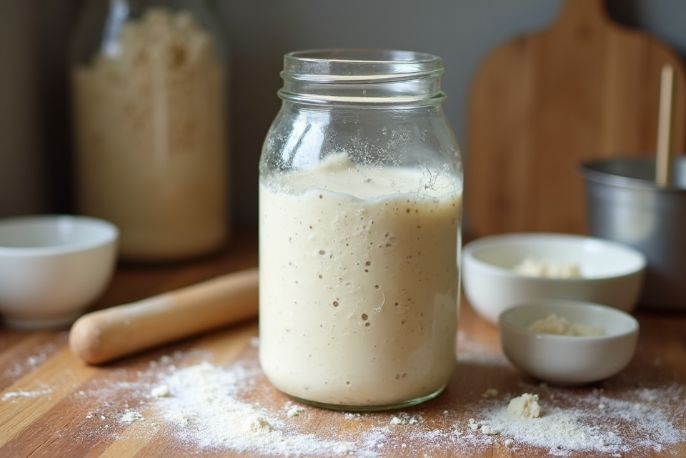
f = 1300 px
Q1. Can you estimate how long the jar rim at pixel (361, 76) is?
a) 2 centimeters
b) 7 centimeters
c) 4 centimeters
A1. b) 7 centimeters

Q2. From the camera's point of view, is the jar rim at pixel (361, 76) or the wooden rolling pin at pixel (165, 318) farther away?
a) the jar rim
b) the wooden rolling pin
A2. b) the wooden rolling pin

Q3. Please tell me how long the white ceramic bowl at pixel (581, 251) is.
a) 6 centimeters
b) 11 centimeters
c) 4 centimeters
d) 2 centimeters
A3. b) 11 centimeters

